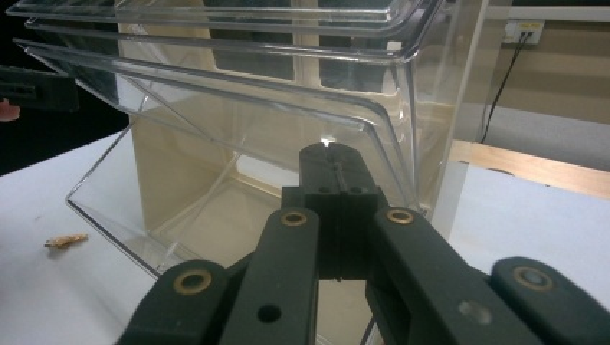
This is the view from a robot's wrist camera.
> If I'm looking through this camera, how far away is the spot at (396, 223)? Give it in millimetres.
72 millimetres.
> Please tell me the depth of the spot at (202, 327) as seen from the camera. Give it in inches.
1.8 inches.
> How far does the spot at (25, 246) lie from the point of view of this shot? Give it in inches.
12.6 inches.
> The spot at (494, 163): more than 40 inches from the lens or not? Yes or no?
No.
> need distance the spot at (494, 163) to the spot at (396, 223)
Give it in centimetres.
43.3 centimetres.
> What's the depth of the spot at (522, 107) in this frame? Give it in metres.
1.349 metres.
